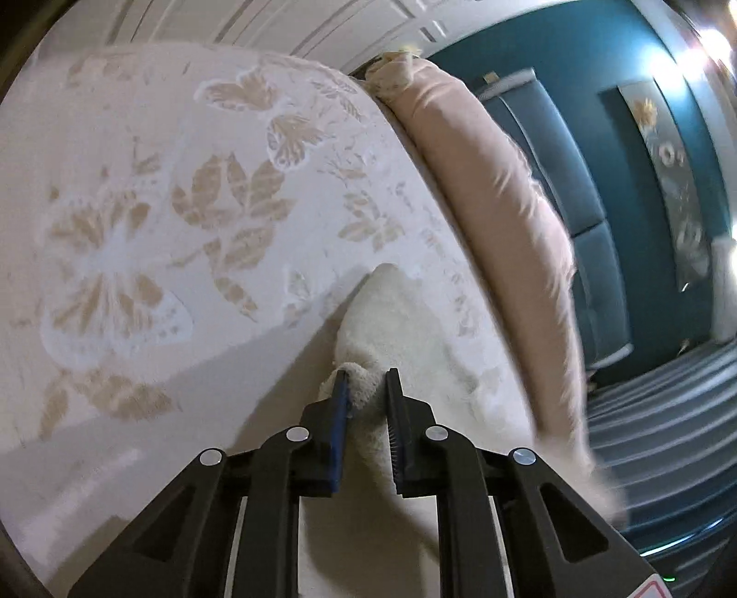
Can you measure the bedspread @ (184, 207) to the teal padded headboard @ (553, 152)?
approximately 1.743m
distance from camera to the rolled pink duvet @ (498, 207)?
approximately 0.521m
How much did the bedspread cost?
Can't tell from the photo.
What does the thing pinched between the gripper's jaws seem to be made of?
It seems to be made of soft fabric.
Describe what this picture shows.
A black gripper is holding a pale cloth above a bed with a butterfly-patterned cover, with a rolled pink bundle and a dark teal wall beyond it.
